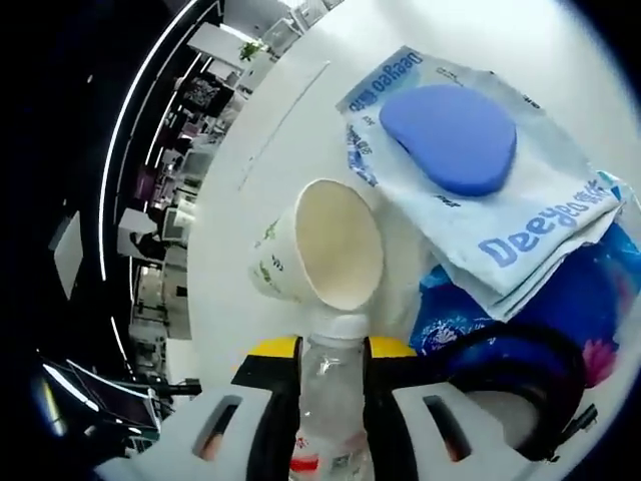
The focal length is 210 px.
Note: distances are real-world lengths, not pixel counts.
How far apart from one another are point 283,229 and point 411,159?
78 millimetres

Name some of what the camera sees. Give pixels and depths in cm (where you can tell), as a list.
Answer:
- bottle (334, 386): 13.4 cm
- black cable coil (511, 386)
- blue bag (521, 291)
- paper cup (326, 246): 10.7 cm

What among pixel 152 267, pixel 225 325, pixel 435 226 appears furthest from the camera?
pixel 152 267

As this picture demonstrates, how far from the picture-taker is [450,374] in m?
0.08

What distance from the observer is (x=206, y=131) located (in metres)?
2.40

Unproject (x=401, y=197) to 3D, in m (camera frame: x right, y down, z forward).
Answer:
(0.030, -0.020, 0.086)

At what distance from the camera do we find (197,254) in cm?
54.4

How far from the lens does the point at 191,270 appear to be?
0.58 metres

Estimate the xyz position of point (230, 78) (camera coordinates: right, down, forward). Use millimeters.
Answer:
(-2304, -3794, 3331)

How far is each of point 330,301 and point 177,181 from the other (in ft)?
12.06

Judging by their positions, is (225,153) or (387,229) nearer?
(387,229)

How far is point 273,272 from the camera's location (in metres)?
0.12

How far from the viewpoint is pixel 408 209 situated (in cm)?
8.1

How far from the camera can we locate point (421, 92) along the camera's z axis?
0.12 m

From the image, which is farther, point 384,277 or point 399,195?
point 384,277

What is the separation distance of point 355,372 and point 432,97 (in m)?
0.20

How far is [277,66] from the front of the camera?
0.56 meters

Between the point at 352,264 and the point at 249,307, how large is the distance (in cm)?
18.4
